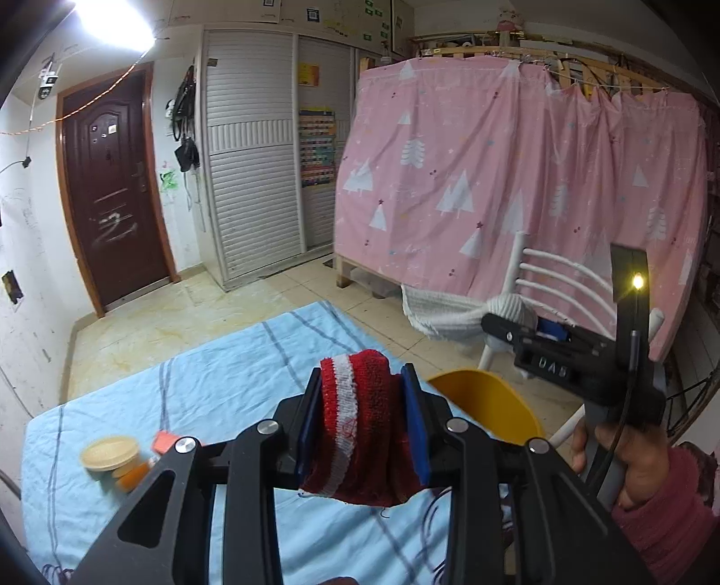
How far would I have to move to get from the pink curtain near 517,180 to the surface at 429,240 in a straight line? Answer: 0.546 m
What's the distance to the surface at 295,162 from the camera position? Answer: 1.866 m
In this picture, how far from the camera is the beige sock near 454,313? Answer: 0.248 m
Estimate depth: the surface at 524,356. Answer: 0.162 m
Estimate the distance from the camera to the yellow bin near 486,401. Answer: 0.456 m
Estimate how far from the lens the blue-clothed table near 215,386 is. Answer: 0.278 m
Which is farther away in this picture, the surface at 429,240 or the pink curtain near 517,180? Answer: The surface at 429,240
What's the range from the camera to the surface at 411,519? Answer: 0.167 m
